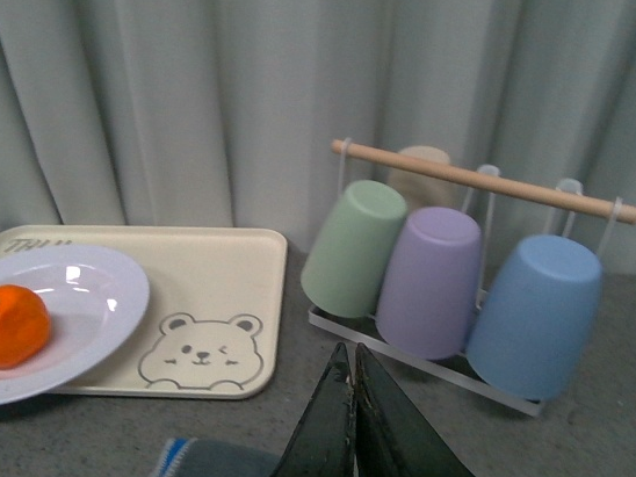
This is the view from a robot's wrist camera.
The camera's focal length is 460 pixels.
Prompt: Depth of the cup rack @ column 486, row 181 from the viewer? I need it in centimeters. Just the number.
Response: 39.9

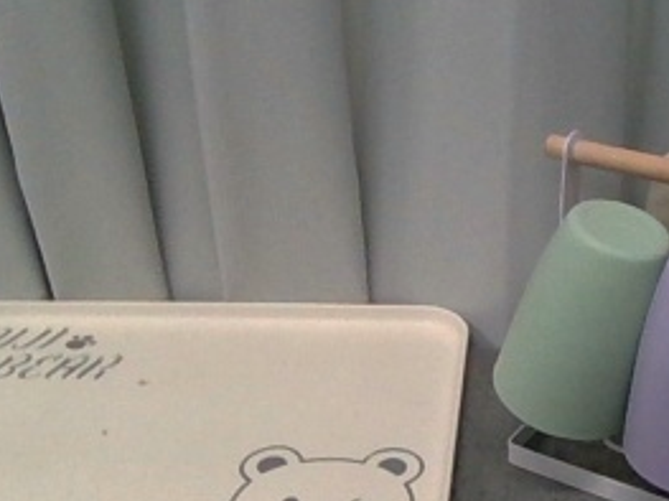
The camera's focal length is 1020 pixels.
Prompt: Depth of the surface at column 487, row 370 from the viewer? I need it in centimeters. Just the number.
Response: 66.6

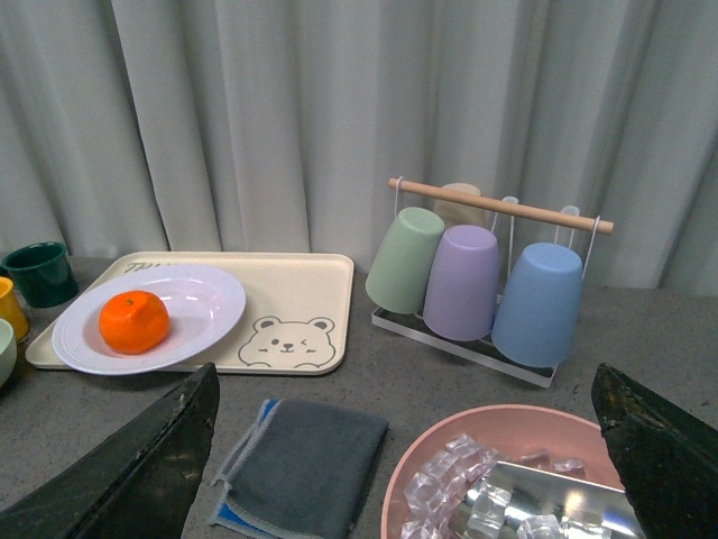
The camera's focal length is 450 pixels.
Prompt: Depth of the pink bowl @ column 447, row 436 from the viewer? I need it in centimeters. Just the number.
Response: 32.3

